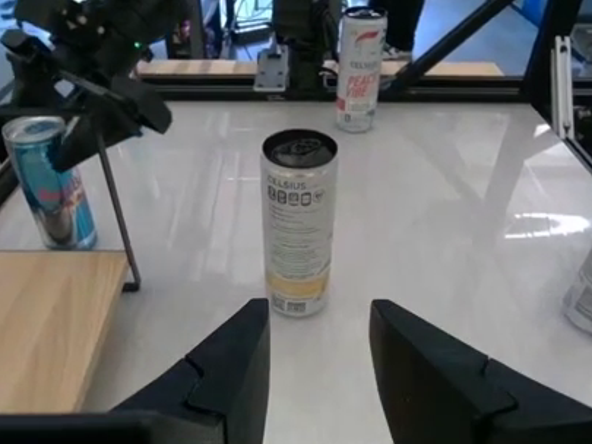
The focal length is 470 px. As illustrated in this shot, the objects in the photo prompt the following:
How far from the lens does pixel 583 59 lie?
8.086ft

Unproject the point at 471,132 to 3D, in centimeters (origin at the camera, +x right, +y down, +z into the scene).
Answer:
(25.8, -13.2, 71.3)

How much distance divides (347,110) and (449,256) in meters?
0.283

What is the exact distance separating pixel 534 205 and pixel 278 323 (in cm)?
35.3

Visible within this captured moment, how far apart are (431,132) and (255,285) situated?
1.313 feet

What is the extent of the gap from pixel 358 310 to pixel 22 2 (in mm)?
378

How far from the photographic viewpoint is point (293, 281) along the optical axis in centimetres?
38.9

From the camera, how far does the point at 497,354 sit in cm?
40.0

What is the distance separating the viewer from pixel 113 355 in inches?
15.08

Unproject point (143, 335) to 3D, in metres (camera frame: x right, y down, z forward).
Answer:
(-0.132, 0.098, 0.401)

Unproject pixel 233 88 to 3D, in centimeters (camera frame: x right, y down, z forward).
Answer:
(-10.5, -22.1, 78.9)

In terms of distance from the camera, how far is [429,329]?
0.089 m

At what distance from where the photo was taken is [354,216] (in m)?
0.544

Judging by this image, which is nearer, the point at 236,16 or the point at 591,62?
the point at 591,62

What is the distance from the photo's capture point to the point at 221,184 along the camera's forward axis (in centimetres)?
58.8

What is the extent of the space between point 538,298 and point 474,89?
460 millimetres

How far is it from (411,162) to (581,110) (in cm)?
38.1

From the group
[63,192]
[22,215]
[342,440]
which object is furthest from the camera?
[22,215]

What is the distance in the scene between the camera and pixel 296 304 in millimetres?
405

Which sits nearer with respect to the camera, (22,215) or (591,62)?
(22,215)

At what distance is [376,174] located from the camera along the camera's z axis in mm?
616

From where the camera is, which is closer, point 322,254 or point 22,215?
point 322,254

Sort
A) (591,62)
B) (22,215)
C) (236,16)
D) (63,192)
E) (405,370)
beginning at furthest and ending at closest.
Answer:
(236,16) → (591,62) → (22,215) → (63,192) → (405,370)
